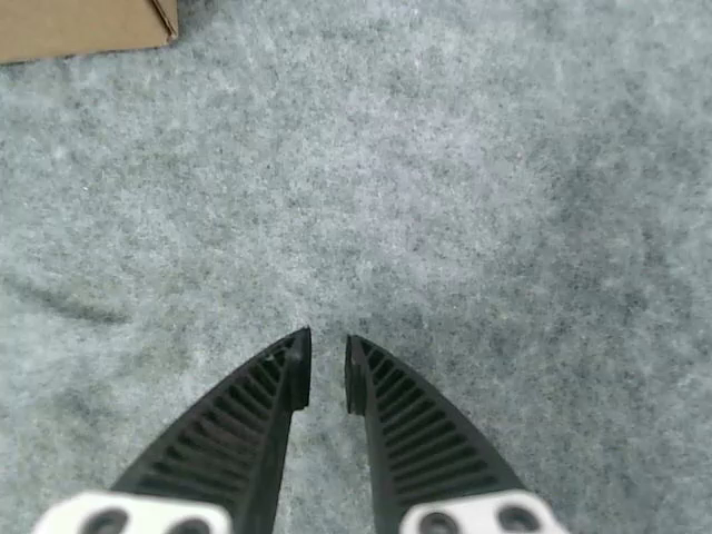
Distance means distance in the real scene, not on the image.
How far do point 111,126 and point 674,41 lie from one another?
0.179m

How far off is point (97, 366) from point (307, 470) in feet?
0.221

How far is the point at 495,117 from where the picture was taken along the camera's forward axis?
0.155m

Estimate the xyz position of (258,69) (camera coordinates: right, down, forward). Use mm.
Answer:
(-30, -62, 161)

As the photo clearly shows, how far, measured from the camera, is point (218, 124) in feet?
0.518

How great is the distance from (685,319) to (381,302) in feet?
0.283

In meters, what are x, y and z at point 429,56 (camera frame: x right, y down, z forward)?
(0.025, -0.066, 0.159)

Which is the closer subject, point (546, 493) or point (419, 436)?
point (419, 436)

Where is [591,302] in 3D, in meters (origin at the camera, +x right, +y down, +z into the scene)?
(0.069, 0.011, 0.145)

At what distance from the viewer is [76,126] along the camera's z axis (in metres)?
0.159

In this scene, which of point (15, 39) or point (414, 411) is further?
point (15, 39)

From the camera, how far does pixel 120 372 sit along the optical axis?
0.145m

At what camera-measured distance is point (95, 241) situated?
15.3cm

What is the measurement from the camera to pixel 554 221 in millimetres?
149

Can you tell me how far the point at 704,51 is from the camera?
157 mm

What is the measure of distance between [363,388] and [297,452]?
0.039 meters

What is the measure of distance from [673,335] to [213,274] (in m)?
0.133

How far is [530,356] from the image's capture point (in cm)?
14.3

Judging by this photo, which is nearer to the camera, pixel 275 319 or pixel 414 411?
pixel 414 411

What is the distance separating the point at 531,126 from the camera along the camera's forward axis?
154mm

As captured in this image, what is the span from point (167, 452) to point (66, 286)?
0.087 meters
